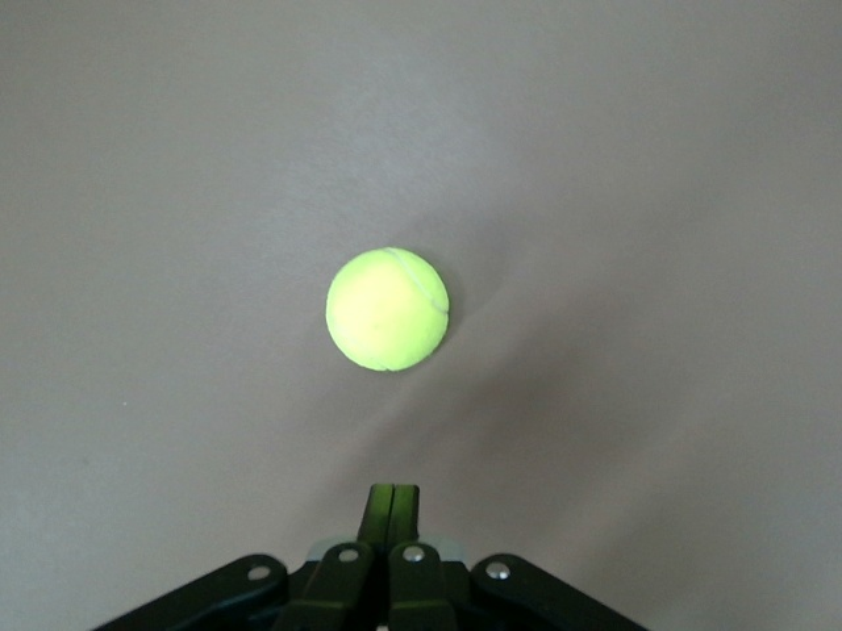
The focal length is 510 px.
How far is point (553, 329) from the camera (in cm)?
30.7
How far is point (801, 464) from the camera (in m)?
0.318
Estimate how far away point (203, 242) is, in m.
0.299
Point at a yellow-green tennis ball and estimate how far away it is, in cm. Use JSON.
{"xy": [387, 296], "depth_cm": 25.5}
